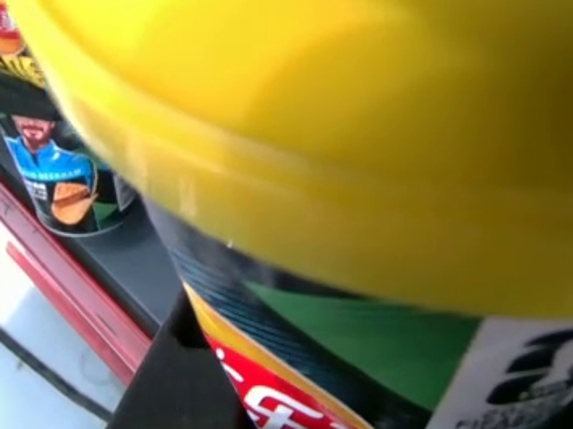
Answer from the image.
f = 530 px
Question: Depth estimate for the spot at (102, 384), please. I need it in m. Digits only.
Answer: 1.25

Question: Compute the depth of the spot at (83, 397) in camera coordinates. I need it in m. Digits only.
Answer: 1.24

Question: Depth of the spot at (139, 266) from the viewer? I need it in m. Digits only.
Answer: 0.38

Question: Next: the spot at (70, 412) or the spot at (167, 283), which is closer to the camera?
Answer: spot at (167, 283)

